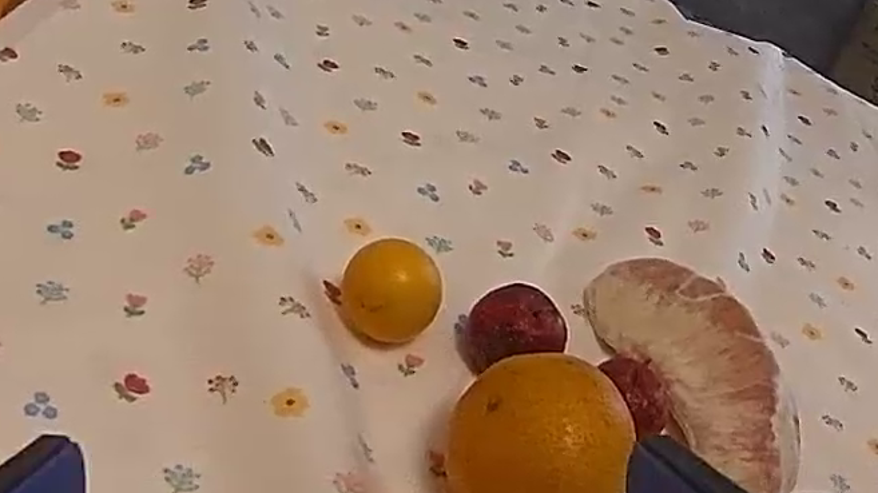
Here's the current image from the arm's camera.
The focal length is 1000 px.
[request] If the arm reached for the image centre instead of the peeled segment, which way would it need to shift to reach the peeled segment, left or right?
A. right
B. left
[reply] A.
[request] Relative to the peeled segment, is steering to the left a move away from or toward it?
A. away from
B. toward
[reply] A.
